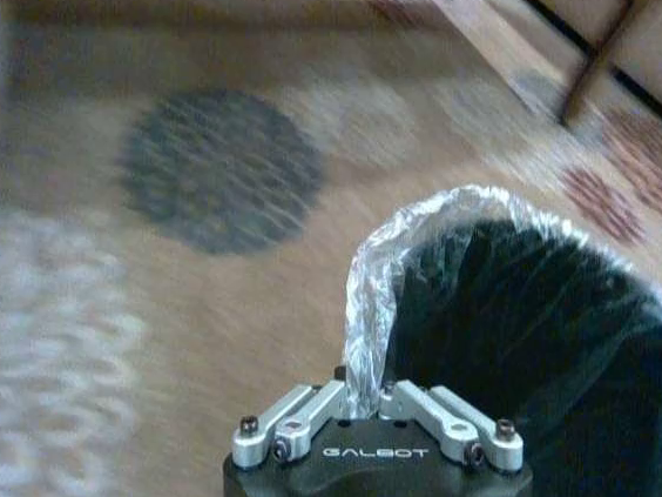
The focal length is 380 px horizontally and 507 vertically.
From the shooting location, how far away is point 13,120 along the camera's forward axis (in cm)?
65.2

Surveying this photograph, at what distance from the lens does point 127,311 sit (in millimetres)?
522

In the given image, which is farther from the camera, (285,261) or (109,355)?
(285,261)

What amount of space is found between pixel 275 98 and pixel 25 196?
0.475 m

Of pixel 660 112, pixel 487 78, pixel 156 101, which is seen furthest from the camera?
pixel 660 112

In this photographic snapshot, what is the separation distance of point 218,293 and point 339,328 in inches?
7.29

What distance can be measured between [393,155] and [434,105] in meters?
0.249

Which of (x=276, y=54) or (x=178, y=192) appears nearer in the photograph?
(x=178, y=192)

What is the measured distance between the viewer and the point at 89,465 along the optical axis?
0.422 metres

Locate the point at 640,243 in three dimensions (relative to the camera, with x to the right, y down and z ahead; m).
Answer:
(0.751, -0.008, 0.885)

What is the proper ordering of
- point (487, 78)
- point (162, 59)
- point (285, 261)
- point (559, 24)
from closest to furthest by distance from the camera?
point (285, 261) → point (162, 59) → point (487, 78) → point (559, 24)

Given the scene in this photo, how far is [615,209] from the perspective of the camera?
93.8cm

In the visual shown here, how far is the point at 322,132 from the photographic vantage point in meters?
0.829

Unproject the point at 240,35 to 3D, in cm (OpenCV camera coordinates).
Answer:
(-22.9, -40.4, 96.2)

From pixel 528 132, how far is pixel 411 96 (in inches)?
13.86

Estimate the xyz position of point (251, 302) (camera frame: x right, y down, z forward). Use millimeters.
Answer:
(-118, 60, 572)

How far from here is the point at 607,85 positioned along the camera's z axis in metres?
1.384

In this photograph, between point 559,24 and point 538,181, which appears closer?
point 538,181

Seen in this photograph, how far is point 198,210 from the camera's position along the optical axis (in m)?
0.640

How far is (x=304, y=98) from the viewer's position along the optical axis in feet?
2.894

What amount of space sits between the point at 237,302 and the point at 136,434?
7.10 inches

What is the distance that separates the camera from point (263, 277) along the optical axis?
600 mm

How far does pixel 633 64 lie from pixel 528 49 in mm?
379
